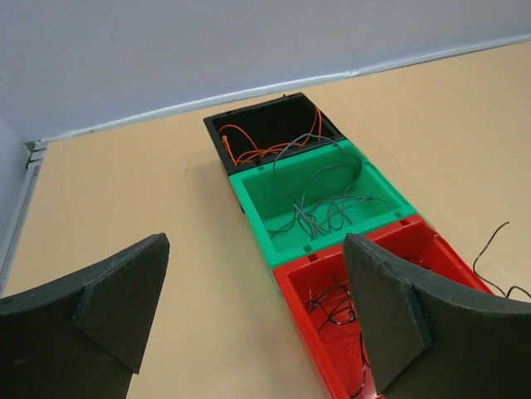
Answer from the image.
Seen from the wrist camera, the black plastic bin located at column 274, row 122 is offset from the fingertips by 16mm right.
Moving straight along its axis, the tool tip reaches the level of the black plastic bin located at column 274, row 122 after 289mm.
